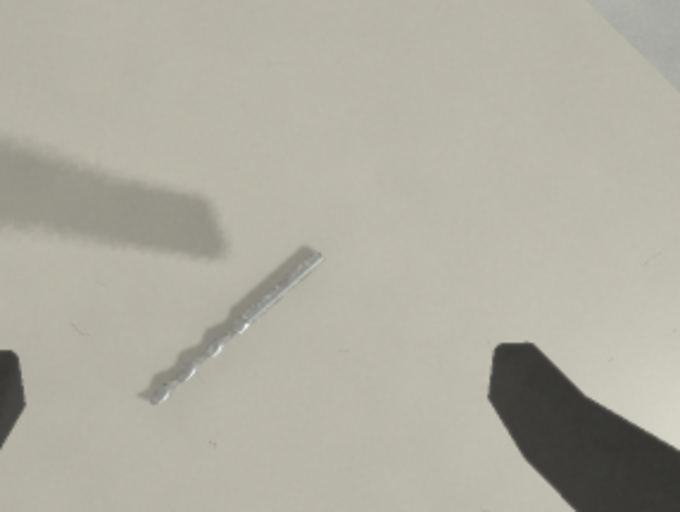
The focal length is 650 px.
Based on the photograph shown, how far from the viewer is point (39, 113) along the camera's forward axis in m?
0.176

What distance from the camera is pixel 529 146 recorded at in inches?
8.23

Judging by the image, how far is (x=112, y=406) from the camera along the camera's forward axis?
0.187 meters

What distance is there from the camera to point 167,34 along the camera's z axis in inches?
7.19
